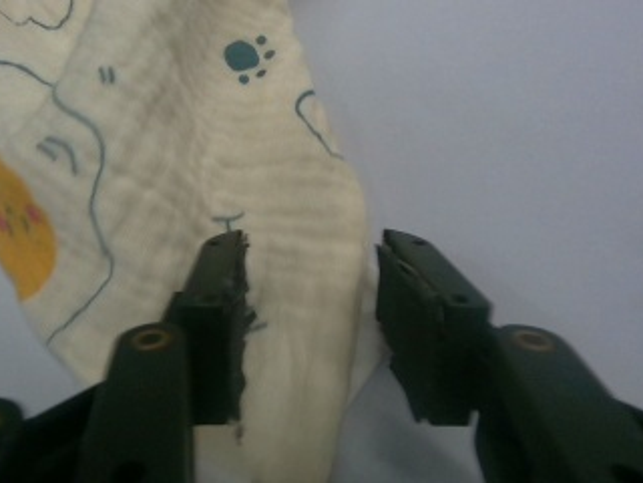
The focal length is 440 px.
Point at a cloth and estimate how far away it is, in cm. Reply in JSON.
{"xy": [125, 115], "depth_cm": 11.6}
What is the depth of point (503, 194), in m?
0.12
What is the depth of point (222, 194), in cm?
11.2
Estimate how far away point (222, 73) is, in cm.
13.1
